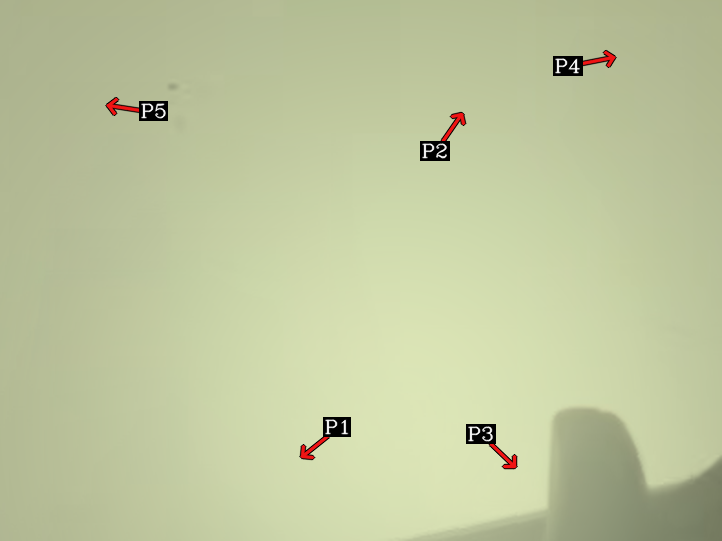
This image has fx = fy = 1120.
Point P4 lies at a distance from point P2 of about 8 cm.
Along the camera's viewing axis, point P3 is 47 cm out.
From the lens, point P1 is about 47 cm away.
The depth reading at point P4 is 55 cm.
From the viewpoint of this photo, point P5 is 54 cm away.
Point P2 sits 54 cm from the camera.
